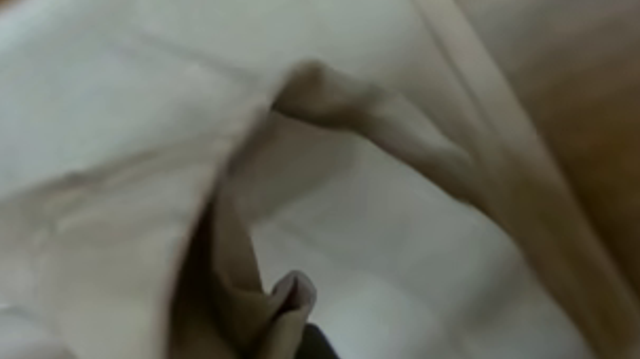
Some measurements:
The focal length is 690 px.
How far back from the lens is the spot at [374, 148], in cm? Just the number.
20.4
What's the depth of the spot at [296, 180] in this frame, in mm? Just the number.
214
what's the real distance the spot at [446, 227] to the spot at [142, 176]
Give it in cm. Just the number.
10.2
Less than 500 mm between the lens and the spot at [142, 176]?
yes
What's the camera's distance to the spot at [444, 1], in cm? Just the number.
19.2
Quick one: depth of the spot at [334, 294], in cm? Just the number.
21.7
